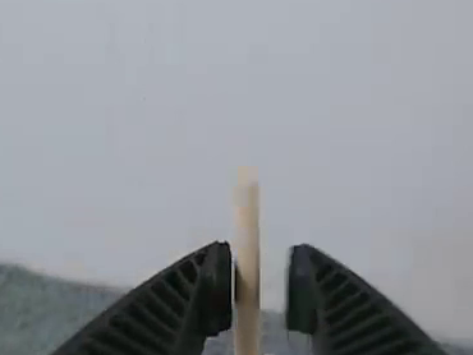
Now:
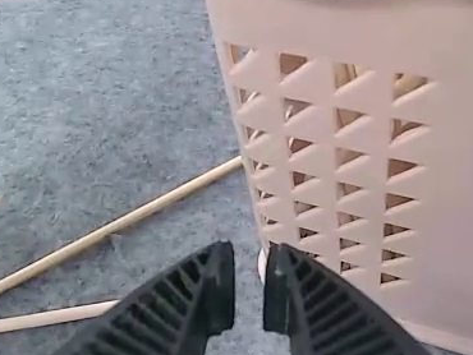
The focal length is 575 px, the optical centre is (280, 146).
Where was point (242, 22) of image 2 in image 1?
out of view
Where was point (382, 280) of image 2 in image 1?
out of view
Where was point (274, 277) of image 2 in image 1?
on the gripper
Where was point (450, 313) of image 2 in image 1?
out of view
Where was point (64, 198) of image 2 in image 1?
out of view
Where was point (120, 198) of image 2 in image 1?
out of view
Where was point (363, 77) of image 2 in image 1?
out of view
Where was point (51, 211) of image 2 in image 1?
out of view
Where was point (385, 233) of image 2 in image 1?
out of view
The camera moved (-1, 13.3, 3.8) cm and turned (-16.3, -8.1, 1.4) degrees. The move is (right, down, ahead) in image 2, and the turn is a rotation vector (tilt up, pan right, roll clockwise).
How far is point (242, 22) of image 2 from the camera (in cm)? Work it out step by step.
Match in image 1: out of view, so can't triangulate
Depth ≈ 15.3 cm
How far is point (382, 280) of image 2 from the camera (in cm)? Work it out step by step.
Match in image 1: out of view, so can't triangulate
Depth ≈ 23.2 cm
